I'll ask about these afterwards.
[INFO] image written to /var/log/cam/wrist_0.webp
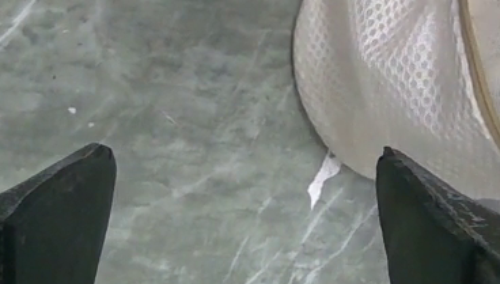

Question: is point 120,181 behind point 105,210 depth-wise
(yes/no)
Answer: yes

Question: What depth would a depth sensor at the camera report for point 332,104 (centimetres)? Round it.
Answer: around 31 cm

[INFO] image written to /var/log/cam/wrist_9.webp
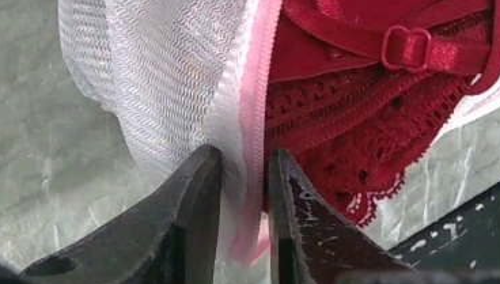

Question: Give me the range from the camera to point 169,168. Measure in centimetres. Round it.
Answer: around 15 cm

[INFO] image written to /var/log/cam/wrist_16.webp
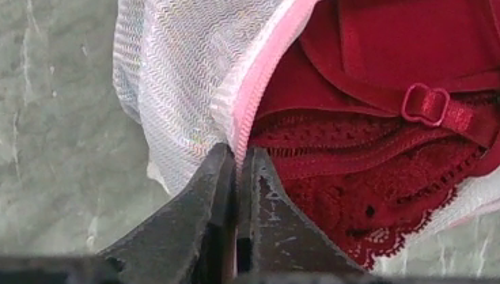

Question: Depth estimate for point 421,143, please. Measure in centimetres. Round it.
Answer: around 17 cm

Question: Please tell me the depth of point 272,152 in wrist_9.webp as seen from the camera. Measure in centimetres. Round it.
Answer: around 14 cm

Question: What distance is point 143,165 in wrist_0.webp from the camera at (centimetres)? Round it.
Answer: around 30 cm

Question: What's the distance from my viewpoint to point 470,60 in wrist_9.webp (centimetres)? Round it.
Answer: around 15 cm

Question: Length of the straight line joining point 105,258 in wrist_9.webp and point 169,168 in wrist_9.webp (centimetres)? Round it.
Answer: around 7 cm

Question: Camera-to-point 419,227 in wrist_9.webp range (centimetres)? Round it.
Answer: around 29 cm

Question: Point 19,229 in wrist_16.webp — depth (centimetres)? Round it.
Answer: around 22 cm

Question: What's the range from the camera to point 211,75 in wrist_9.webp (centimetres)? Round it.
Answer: around 14 cm

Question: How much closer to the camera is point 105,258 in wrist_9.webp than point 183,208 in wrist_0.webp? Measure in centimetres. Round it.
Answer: 23 cm

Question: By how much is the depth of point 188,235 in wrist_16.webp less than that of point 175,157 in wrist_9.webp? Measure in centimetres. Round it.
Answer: 6 cm

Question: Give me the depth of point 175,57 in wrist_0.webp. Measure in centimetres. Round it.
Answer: around 29 cm

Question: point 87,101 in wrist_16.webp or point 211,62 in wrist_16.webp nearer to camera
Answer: point 211,62 in wrist_16.webp

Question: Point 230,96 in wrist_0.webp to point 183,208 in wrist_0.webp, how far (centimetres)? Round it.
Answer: around 6 cm

